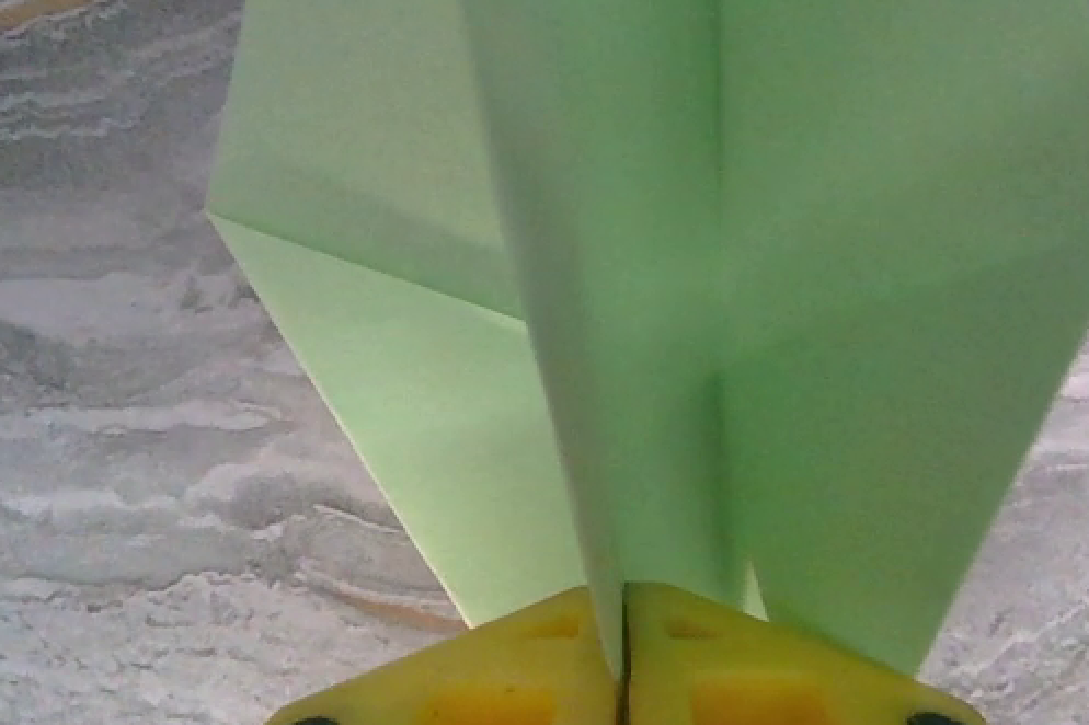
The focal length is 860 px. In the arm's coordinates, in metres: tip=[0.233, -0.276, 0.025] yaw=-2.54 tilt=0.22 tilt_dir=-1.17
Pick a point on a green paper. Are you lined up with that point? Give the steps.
Green paper: at (675, 198)
Where the gripper would land: (614, 576)
Offset right in the picture: about 0.006 m
Offset up in the picture: about 0.047 m
Picture right, in the arm's axes = (cos(yaw), sin(yaw)) = (cos(-2.54), sin(-2.54)) = (-0.824, -0.566)
Picture up, in the arm's axes = (-sin(yaw), cos(yaw)) = (0.566, -0.824)
Move = offset right * picture right + offset up * picture up = 0.006 * (-0.824, -0.566) + 0.047 * (0.566, -0.824) = (0.022, -0.042) m
Goal = tip + move = (0.233, -0.276) + (0.022, -0.042) = (0.255, -0.318) m
Distance to move = sqrt(0.022^2 + (-0.042)^2) = 0.047 m
Lined up (within 0.02 m)? 0.047 >= 0.02, so no
